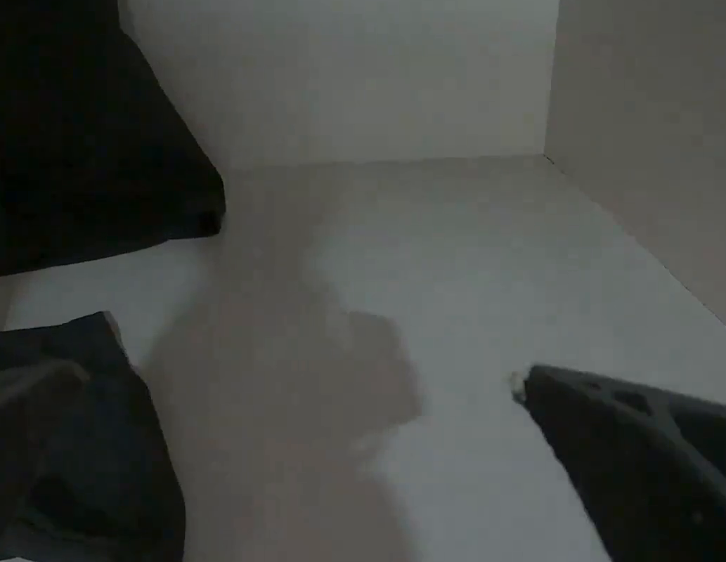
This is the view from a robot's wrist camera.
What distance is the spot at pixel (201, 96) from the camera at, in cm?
Around 65.9 cm.
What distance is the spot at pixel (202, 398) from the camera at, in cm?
Around 38.9 cm.
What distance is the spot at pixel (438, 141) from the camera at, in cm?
Around 71.5 cm.
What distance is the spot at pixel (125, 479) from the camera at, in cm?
Around 32.6 cm.
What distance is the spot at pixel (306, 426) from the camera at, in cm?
Around 37.1 cm.
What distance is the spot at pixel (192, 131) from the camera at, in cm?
Around 67.7 cm.
